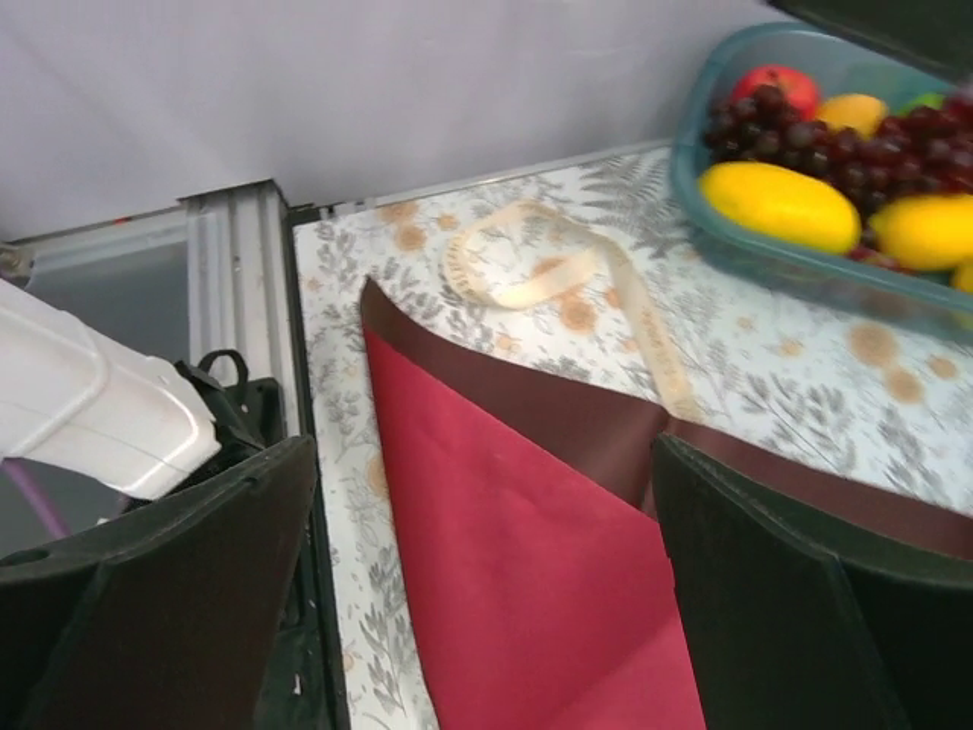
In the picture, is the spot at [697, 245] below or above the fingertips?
above
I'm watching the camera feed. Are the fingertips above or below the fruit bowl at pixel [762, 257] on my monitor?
below
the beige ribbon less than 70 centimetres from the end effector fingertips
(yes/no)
yes
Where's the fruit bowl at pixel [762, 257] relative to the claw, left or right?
right
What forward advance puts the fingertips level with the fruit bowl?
29.1 centimetres
